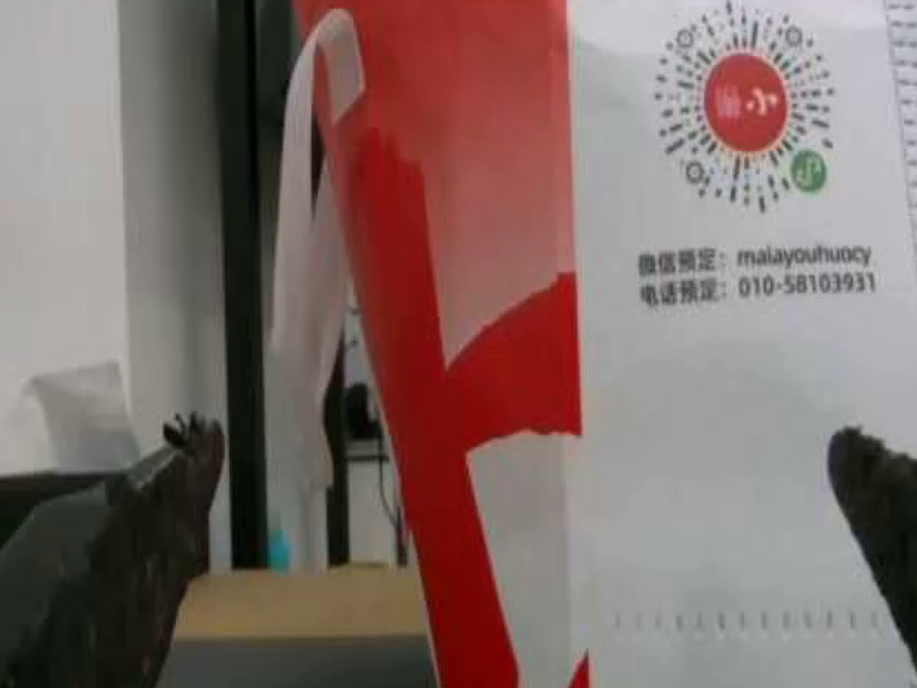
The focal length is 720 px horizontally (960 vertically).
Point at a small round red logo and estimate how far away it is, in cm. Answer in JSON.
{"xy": [743, 101], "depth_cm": 18.5}
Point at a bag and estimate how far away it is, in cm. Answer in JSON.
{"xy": [630, 200], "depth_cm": 18.4}
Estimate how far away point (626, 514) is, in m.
0.179
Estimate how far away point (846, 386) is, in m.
0.174
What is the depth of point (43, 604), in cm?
7.8
